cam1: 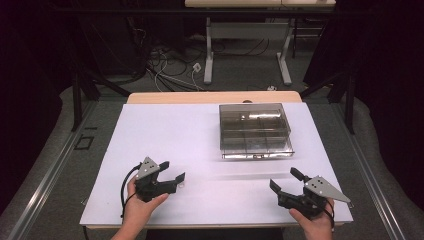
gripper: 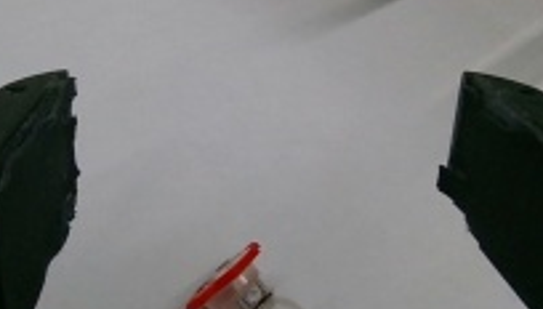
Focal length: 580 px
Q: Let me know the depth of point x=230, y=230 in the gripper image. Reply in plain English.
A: In camera coordinates, point x=230, y=230 in the gripper image has a depth of 176 millimetres.
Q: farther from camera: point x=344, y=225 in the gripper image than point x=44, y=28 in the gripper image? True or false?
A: false
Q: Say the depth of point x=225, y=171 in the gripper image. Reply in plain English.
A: Along the camera's viewing axis, point x=225, y=171 in the gripper image is 189 millimetres out.
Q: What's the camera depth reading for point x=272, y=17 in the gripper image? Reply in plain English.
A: The range from the camera to point x=272, y=17 in the gripper image is 244 millimetres.
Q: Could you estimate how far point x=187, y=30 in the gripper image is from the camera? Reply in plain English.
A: By my estimate, point x=187, y=30 in the gripper image is 228 millimetres from the camera.
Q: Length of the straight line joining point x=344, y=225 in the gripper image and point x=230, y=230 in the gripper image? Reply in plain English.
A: Point x=344, y=225 in the gripper image and point x=230, y=230 in the gripper image sit about 36 millimetres from each other.
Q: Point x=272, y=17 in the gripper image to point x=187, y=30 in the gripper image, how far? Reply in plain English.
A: The straight-line distance between point x=272, y=17 in the gripper image and point x=187, y=30 in the gripper image is 39 millimetres.
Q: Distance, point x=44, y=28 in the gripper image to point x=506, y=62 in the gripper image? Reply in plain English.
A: As the crow flies, point x=44, y=28 in the gripper image to point x=506, y=62 in the gripper image is 194 millimetres.
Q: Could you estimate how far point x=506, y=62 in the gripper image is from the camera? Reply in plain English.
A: The distance from the camera to point x=506, y=62 in the gripper image is 256 millimetres.
